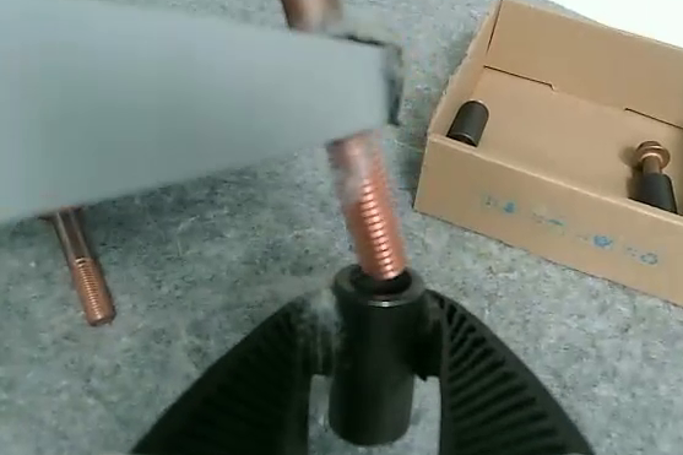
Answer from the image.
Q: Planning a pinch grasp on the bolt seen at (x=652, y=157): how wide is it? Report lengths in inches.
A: 0.8 in
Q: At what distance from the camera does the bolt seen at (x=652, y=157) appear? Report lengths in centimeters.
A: 32.1 cm
